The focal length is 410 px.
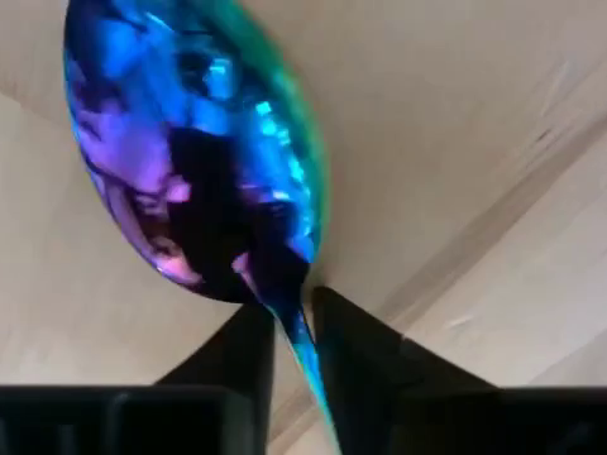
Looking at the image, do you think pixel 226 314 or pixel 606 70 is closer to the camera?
pixel 606 70

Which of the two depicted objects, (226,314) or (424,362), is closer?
(424,362)

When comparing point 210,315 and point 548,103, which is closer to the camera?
point 548,103

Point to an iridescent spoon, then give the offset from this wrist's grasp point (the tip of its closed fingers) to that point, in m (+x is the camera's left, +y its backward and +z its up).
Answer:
(194, 164), offset (0.022, 0.026, 0.032)

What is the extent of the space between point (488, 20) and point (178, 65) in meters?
0.056

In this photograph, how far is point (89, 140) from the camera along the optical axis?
0.262 feet

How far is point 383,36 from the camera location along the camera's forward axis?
0.075 metres

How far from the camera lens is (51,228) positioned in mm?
89

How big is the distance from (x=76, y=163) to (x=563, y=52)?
98 mm

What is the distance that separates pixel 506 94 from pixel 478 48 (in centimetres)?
1.1

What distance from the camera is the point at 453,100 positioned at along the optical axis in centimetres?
8.1

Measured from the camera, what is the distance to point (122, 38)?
7.3 cm

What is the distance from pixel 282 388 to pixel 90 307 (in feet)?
0.191

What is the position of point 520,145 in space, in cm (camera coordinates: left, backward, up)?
(-4.3, -8.6, 1.6)

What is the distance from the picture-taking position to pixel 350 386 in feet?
0.253

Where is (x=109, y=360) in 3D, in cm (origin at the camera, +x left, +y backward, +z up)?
(5.5, -11.0, -3.8)

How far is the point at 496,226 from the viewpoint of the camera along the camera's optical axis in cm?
9.4

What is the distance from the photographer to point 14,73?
2.88 inches
